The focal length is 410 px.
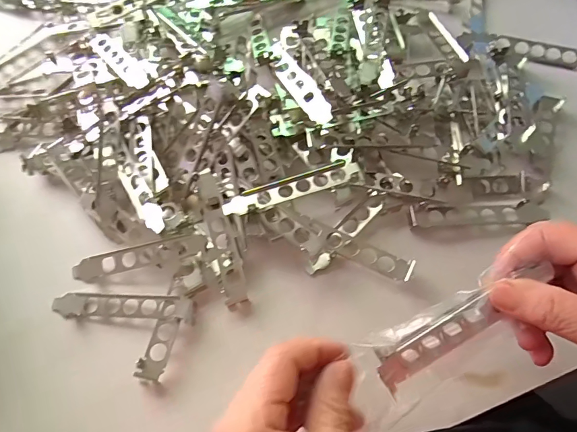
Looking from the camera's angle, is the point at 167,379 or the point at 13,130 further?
the point at 13,130

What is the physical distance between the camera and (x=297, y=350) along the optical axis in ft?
0.765

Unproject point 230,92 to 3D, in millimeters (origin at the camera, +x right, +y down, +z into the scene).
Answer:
(-51, -109, 358)

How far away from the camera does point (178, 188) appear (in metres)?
0.363

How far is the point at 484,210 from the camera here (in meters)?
0.352

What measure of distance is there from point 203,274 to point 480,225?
0.785 feet

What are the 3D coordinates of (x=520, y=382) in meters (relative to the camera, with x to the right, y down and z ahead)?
(0.167, 0.120, 0.293)

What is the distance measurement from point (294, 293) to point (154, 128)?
20.8 centimetres

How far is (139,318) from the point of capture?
0.328 metres

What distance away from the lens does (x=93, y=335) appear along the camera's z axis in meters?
0.329

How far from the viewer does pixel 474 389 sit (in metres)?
0.301

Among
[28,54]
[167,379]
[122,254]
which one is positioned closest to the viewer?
[167,379]

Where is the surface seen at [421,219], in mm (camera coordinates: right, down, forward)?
(113, 3, 347)

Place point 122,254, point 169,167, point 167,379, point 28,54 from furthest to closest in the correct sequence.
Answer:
point 28,54 > point 169,167 > point 122,254 > point 167,379

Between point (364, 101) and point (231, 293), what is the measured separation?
215 millimetres

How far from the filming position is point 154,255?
340 mm

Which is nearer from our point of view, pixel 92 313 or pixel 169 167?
pixel 92 313

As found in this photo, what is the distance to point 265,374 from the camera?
0.718 feet

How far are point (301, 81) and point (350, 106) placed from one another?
2.04 inches

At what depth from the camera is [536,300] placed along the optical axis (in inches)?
9.05

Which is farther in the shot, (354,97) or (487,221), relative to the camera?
(354,97)

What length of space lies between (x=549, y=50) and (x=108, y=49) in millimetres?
445

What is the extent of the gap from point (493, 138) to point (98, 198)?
0.357 m
